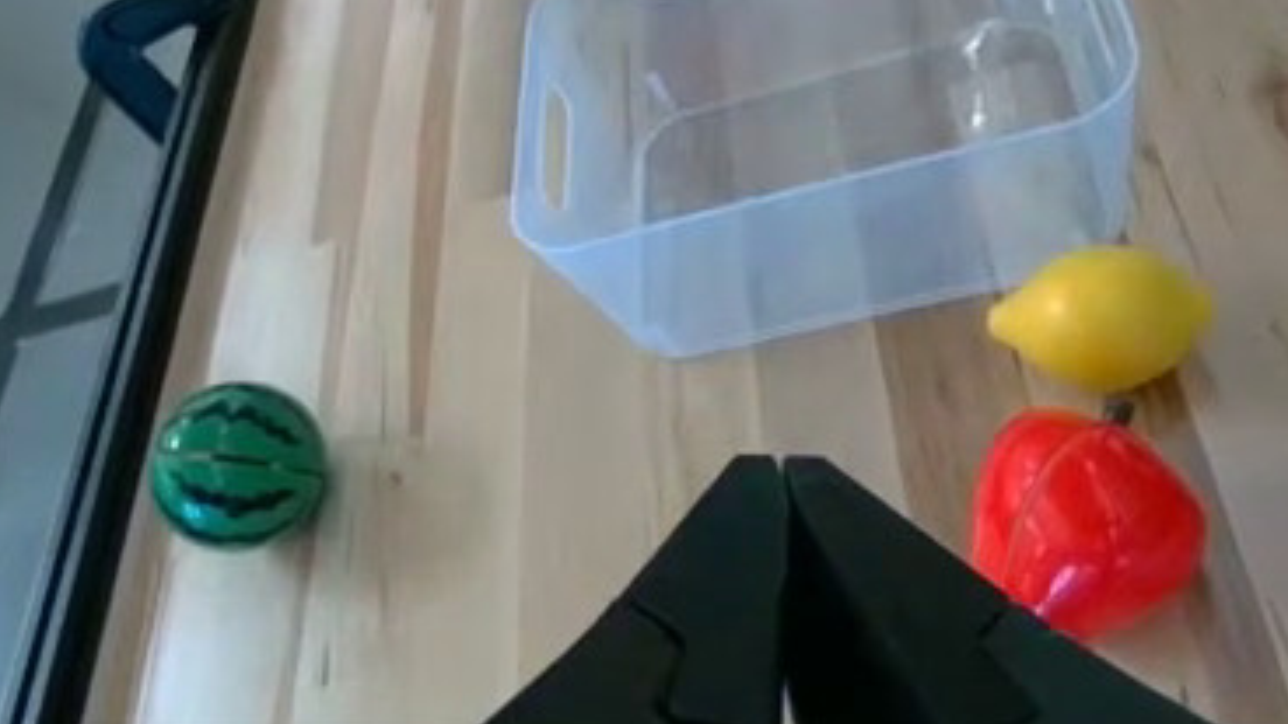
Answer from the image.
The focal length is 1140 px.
Input: The small watermelon less wide than 10 cm? True or false?
Output: true
Input: How far off is the small watermelon from whoever took this picture? Roughly is fine.
Output: approximately 40 cm
Input: Straight-line distance, the pepper at pixel [1086, 512] to the small watermelon at pixel [239, 466]? Roughly is fine.
Output: approximately 28 cm
